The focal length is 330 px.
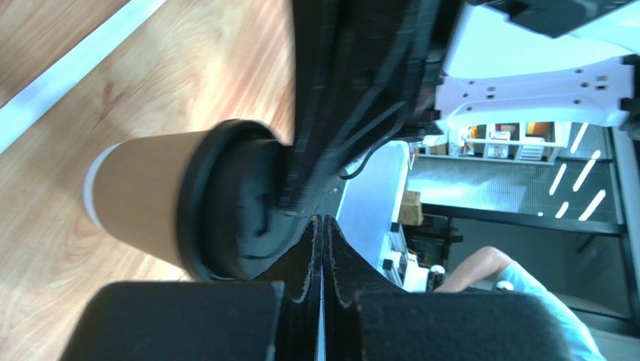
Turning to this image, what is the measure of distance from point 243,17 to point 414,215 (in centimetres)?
381.7

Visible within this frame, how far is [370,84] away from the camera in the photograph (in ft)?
0.42

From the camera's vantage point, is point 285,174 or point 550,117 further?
point 550,117

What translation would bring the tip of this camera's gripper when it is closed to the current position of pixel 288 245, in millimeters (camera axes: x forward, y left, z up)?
(31, 19, -16)

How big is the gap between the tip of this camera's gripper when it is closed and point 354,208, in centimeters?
46.2

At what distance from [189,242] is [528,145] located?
4.78 metres

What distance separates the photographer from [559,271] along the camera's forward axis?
12.049 ft

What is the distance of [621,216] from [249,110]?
476.5 cm

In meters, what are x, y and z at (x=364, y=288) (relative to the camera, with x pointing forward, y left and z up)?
(0.073, -0.009, -0.024)

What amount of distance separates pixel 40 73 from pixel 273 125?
0.21 meters

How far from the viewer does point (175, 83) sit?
22.8 cm

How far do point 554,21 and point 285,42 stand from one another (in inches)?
9.76

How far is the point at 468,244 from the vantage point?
13.460 feet

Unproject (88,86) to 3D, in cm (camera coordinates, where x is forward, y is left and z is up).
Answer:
(17.6, 13.0, 5.3)

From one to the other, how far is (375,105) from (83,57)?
15.7 centimetres

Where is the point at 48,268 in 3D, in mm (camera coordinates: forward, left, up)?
(167, 144, -44)

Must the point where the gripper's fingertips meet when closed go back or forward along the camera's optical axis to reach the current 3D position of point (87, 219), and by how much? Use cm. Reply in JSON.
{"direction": "forward", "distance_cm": 3.3}

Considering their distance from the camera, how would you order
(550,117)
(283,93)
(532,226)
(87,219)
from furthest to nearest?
(532,226), (550,117), (283,93), (87,219)

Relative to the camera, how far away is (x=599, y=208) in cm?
371.4

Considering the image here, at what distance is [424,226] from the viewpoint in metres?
4.37

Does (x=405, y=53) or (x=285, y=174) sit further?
(x=285, y=174)

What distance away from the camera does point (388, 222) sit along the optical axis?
0.89 m

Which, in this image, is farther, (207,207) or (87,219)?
(87,219)

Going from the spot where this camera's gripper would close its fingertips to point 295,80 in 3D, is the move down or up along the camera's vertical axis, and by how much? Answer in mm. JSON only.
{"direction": "up", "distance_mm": 63}

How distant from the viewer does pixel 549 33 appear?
20.2 centimetres

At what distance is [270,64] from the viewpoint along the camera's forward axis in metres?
0.33

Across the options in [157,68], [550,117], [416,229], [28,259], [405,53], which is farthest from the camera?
[416,229]
